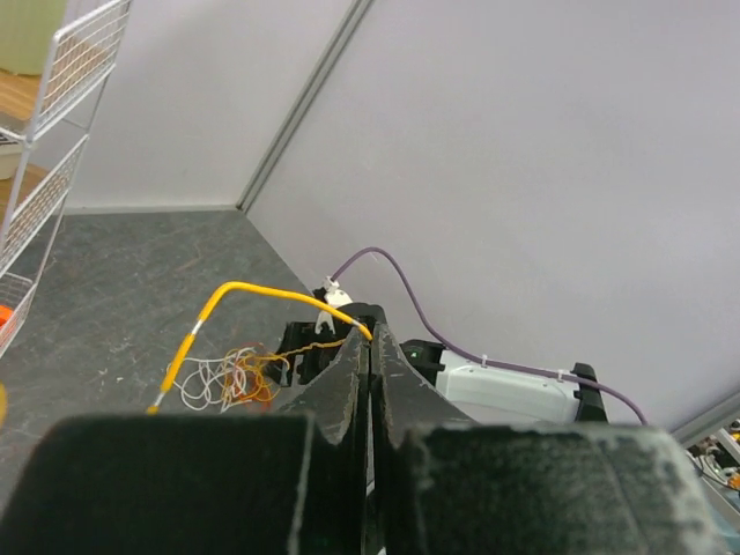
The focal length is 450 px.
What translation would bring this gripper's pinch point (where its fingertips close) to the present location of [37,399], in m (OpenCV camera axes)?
(-0.430, 0.134, 0.421)

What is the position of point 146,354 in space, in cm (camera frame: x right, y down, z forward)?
(-36.3, 11.9, 70.8)

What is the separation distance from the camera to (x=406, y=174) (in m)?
0.971

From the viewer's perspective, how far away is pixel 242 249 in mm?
1049

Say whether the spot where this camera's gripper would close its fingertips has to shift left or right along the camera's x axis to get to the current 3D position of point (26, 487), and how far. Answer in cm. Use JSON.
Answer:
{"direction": "left", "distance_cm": 2.2}

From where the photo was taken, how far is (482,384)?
58.2 centimetres

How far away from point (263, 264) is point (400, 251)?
32.4cm

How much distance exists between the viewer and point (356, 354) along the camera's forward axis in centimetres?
11.5

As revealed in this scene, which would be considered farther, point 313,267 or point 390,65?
point 313,267

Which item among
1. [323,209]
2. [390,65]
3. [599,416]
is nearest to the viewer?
[599,416]

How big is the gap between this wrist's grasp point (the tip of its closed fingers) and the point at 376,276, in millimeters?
891

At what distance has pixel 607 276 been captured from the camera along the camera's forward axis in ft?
2.630

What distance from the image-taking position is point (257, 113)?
100.2 centimetres

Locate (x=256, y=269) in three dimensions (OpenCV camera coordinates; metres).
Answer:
(-0.274, -0.020, 1.025)

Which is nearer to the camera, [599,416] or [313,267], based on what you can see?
[599,416]

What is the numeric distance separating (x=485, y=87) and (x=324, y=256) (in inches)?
20.35

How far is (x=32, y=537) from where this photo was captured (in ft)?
0.094

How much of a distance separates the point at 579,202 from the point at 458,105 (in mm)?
302

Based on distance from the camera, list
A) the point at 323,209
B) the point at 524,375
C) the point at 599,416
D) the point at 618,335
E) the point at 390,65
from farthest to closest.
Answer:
the point at 323,209 → the point at 390,65 → the point at 618,335 → the point at 524,375 → the point at 599,416

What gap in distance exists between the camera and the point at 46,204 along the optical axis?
1.523 feet

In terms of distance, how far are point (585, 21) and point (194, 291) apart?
85.0 centimetres

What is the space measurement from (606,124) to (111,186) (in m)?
0.916

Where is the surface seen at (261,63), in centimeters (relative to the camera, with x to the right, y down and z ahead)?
(-23.2, -43.4, 90.6)

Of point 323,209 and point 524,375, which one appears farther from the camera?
point 323,209

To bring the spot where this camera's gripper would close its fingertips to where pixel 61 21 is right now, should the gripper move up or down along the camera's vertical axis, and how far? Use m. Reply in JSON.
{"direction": "up", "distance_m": 0.209}

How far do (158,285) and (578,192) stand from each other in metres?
0.777

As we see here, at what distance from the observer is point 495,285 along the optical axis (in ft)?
2.975
